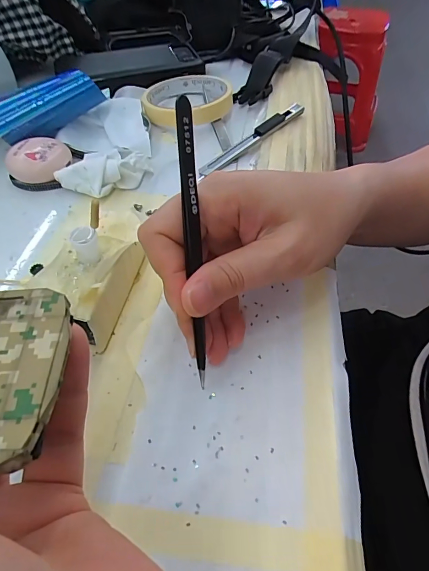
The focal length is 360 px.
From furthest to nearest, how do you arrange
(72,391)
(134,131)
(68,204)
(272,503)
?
(134,131) → (68,204) → (272,503) → (72,391)

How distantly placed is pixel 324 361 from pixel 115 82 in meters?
0.347

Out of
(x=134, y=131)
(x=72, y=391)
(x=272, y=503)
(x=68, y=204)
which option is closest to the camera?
(x=72, y=391)

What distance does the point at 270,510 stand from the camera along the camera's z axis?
15.2cm

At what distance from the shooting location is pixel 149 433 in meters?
0.174

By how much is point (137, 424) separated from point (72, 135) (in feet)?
0.901

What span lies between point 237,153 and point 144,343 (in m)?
0.194

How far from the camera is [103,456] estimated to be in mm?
167

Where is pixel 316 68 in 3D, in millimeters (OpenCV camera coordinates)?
(124, -263, 441)

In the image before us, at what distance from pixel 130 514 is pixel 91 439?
3.7 cm

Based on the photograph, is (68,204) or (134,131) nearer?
(68,204)

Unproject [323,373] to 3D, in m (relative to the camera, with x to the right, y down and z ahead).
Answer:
(0.058, 0.047, 0.194)

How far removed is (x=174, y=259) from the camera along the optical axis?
16.3 cm

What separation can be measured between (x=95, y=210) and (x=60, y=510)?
0.126m

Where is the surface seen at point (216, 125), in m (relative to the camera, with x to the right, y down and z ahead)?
(0.002, -0.153, 0.346)

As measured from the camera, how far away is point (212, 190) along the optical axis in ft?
0.543

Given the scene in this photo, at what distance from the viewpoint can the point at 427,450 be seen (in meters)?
0.259

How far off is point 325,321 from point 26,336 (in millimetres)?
161

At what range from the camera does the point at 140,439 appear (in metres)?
0.172

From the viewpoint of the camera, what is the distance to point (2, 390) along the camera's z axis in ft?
0.308

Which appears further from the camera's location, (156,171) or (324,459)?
(156,171)

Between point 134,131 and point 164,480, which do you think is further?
point 134,131

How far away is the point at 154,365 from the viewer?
19.5 cm
